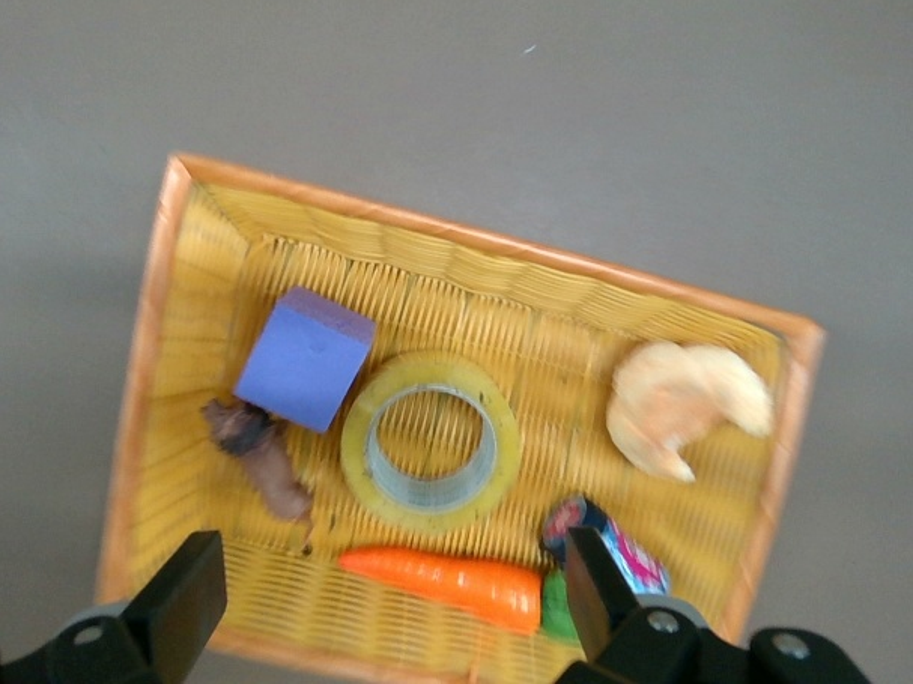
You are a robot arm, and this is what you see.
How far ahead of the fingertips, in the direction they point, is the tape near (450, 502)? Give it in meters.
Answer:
0.208 meters
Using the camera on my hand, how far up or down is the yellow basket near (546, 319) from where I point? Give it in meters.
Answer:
0.037 meters up
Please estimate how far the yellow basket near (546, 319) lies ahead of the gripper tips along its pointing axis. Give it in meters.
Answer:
0.238 meters
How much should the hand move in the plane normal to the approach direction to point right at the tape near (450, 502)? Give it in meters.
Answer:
0.023 meters to the right, 0.080 meters down
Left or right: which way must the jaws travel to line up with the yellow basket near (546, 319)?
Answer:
right
